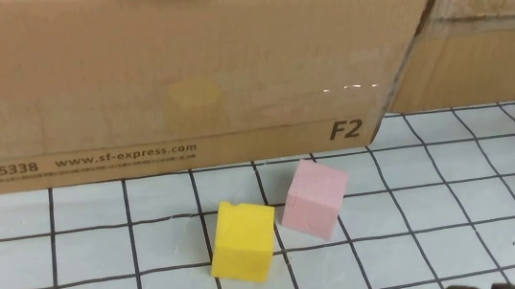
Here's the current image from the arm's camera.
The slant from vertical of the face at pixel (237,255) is 2 degrees.
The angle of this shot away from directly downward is 47 degrees.
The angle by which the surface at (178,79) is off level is 85 degrees.
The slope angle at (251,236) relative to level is 4 degrees.
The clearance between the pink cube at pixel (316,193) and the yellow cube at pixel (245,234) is 2.0 cm.
